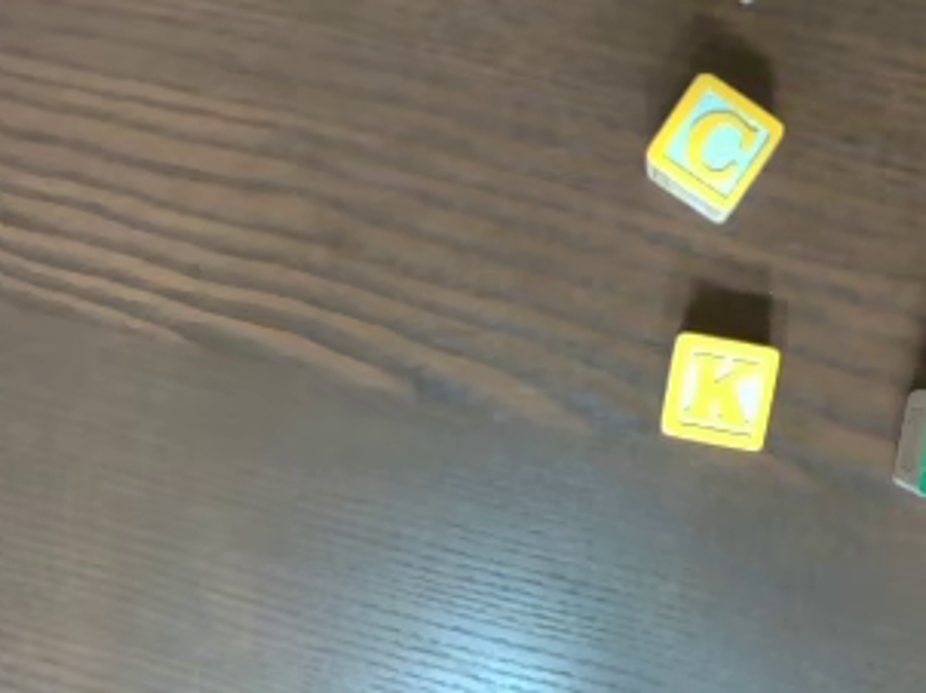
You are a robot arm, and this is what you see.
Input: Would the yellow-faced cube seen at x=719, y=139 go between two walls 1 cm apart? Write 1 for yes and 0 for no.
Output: 0
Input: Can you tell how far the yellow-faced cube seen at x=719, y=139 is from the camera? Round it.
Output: 28 cm.
